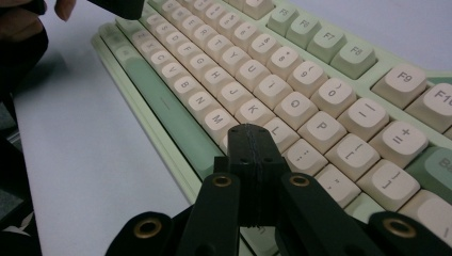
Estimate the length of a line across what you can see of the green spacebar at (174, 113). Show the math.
True size ~ 1.8 cm
Edge pixels: (161, 123), (183, 107)
Size in the image = sqrt((183 - 161)**2 + (123 - 107)**2) = 27 px
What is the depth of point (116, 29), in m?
0.212
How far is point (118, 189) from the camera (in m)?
0.158
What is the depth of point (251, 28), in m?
0.162
